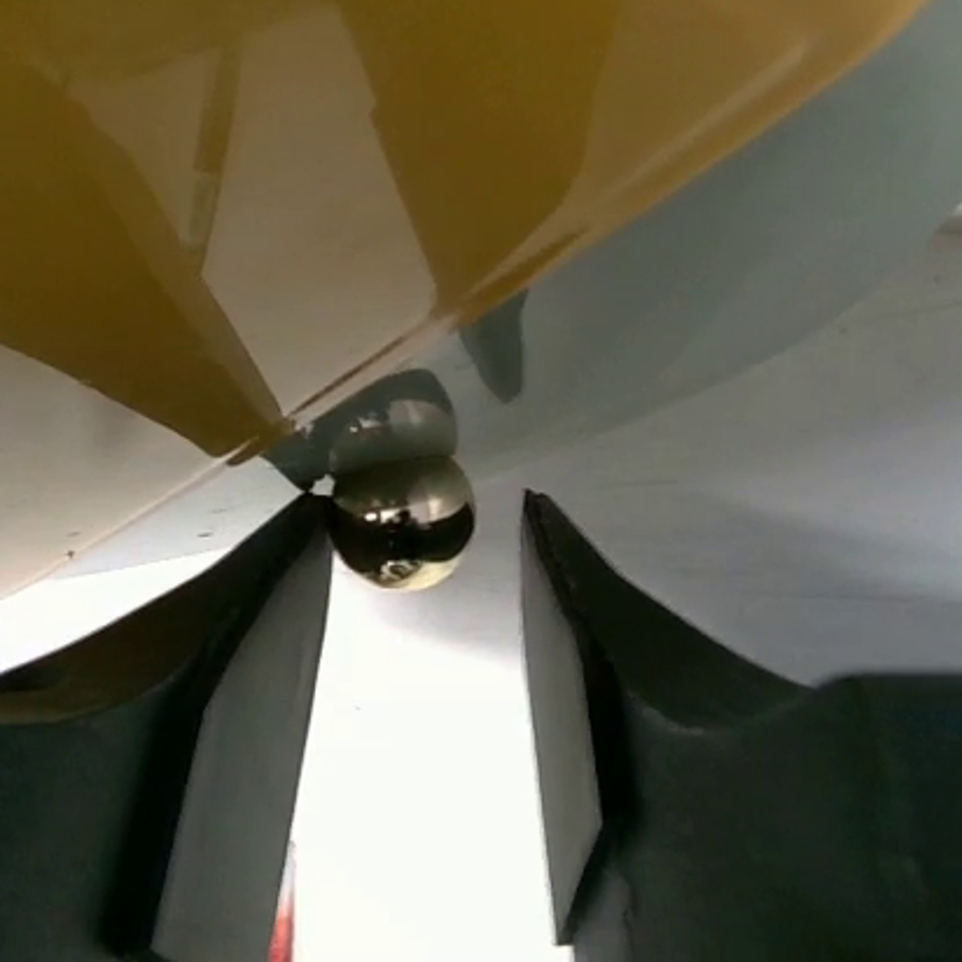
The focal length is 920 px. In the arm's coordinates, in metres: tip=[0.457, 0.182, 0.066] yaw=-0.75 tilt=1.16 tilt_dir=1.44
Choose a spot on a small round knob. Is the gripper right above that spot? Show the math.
Small round knob: pixel (400, 514)
Where the gripper would land: (640, 494)
Offset right in the picture ~ 0.011 m, ignoring height (the point only appears left of the landing spot because of the viewpoint)
Offset up in the picture ~ 0.002 m
Picture right, in the arm's axes = (cos(yaw), sin(yaw)) = (cos(-0.75), sin(-0.75)) = (0.732, -0.682)
Picture up, in the arm's axes = (-sin(yaw), cos(yaw)) = (0.682, 0.732)
Move = offset right * picture right + offset up * picture up = 0.011 * (0.732, -0.682) + 0.002 * (0.682, 0.732) = (0.009, -0.006) m
Goal = tip + move = (0.457, 0.182) + (0.009, -0.006) = (0.466, 0.176) m
Length of the move = sqrt(0.009**2 + (-0.006)**2) = 0.011 m
Lined up (within 0.02 m)? 0.011 < 0.02, so yes
